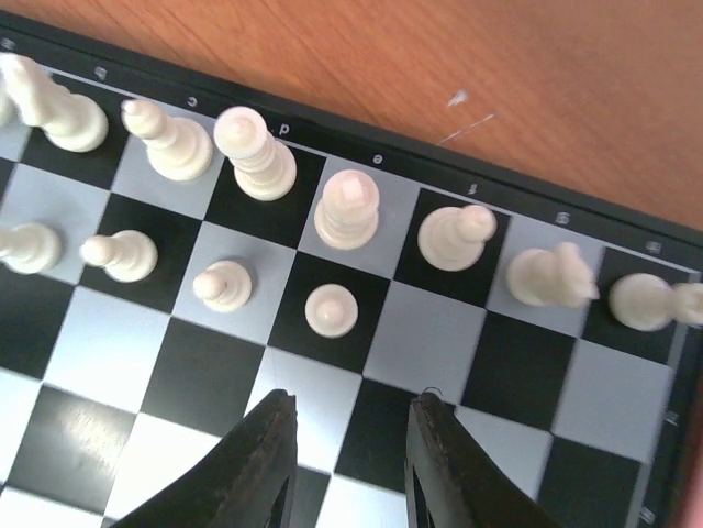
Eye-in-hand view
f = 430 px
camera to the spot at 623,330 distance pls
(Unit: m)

Seen from the camera, the spot at 623,330 lies at a depth of 0.138 m.

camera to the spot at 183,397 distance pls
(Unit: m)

Seen from the camera, the spot at 183,397 lies at a depth of 0.133 m.

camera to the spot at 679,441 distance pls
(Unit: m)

Seen from the camera, the spot at 679,441 lies at a depth of 0.137 m.

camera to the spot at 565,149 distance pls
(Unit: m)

Seen from the camera, the spot at 565,149 lies at a depth of 0.159 m.

